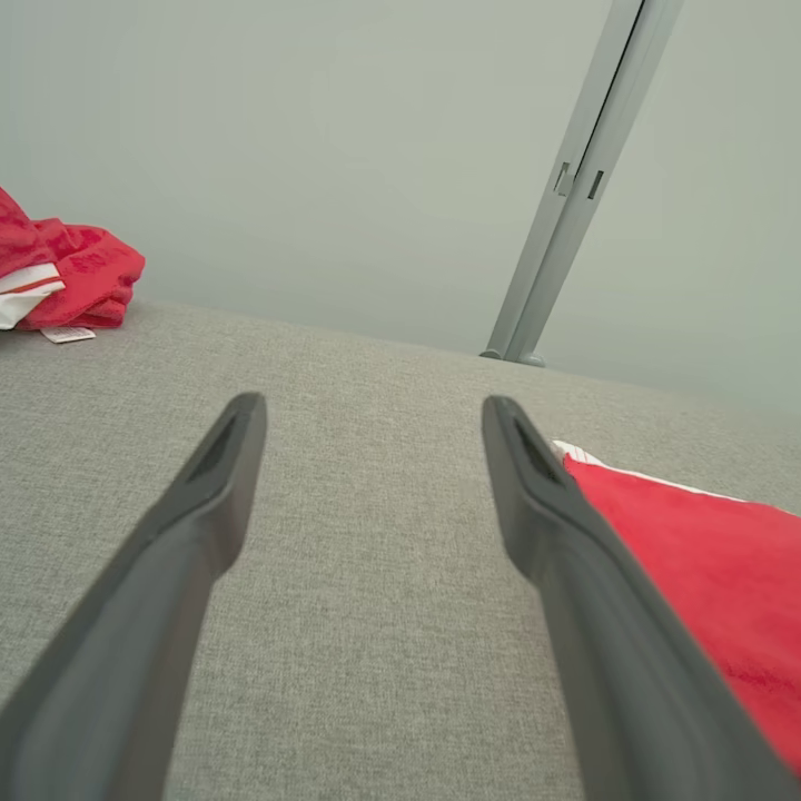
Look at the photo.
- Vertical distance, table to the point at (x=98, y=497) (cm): 0
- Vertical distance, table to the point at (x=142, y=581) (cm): 14
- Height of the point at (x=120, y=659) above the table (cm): 14
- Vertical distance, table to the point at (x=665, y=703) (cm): 15
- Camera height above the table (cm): 20
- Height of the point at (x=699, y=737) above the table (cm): 15
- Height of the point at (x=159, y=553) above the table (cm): 14
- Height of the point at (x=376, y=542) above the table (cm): 0
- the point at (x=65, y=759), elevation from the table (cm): 14
